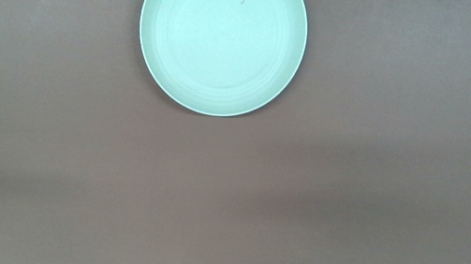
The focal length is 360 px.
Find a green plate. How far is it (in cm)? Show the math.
Pixel: (223, 26)
Edge pixels: (139, 28), (306, 28)
Size in the image = 306 − 139 = 167 px
Physical size ≈ 22.5 cm
Distance from the camera = focal length × physical size ÷ size in the image = 360 × 22.5 ÷ 167 = 48.5 cm
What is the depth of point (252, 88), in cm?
52.1
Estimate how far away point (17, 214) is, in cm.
58.1
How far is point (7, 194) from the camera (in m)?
0.571
